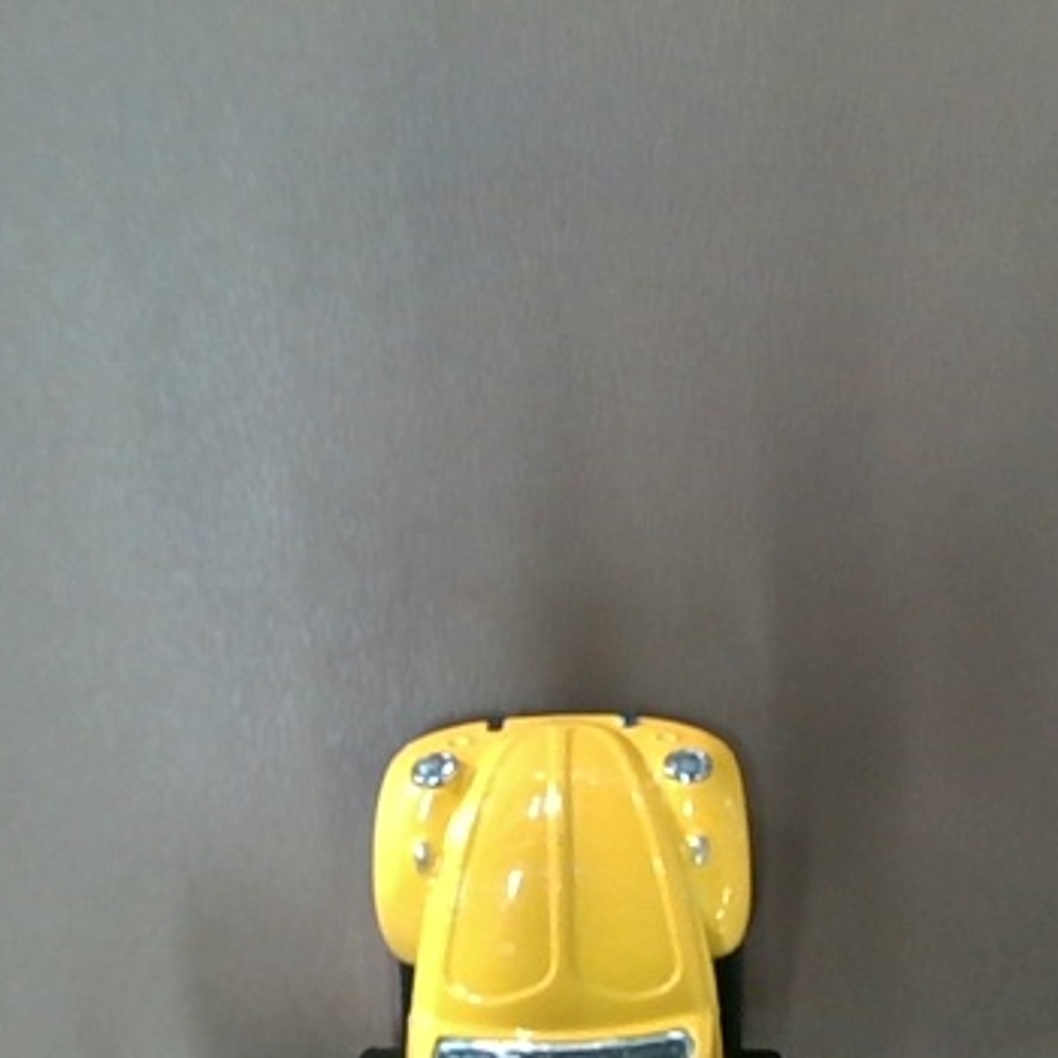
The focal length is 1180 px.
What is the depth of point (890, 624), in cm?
16.4
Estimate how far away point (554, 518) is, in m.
0.159
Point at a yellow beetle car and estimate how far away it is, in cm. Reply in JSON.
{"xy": [560, 853], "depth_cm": 13.9}
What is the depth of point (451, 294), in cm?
15.4
